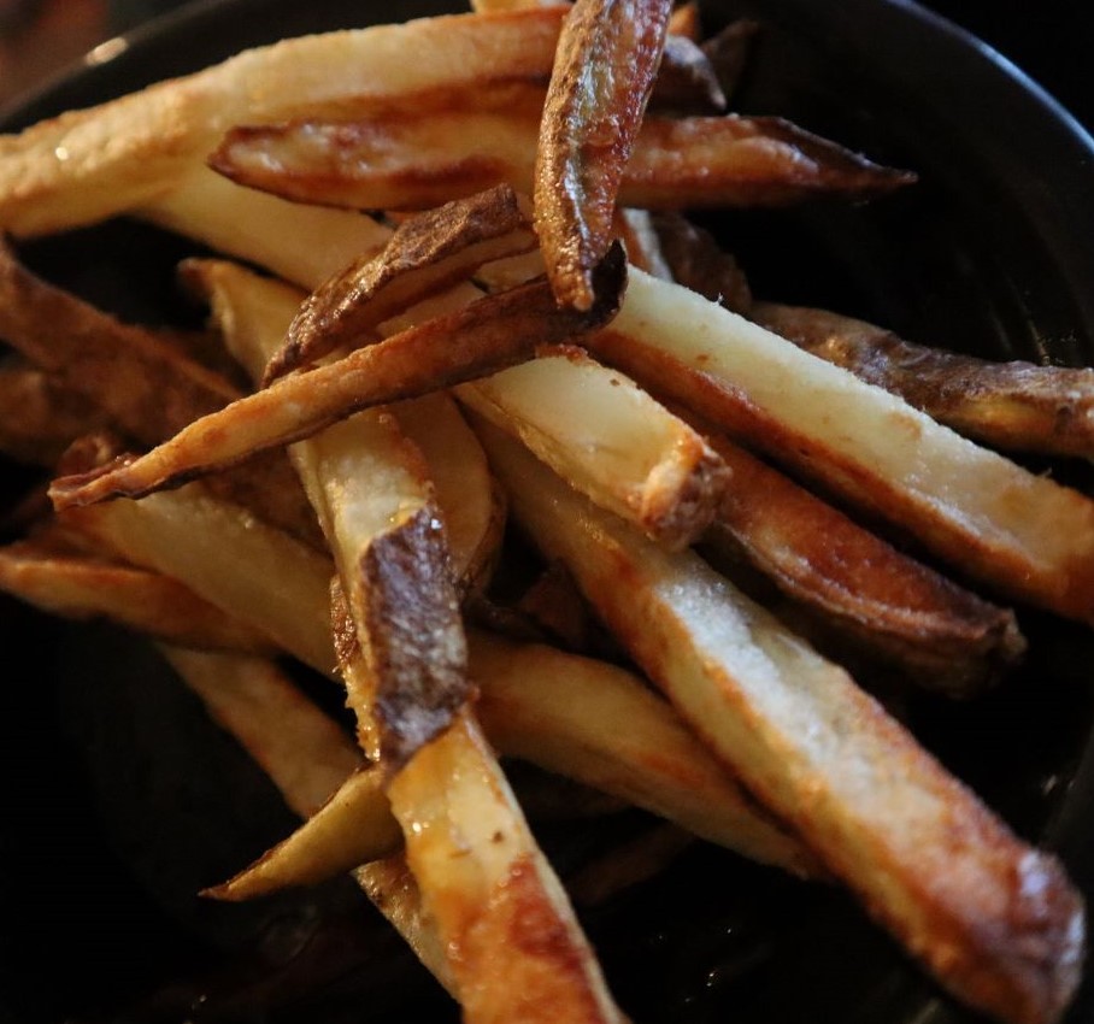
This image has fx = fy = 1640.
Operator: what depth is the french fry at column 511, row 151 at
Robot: The depth is 6.7 inches.
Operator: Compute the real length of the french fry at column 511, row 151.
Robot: Probably 2.8 inches.
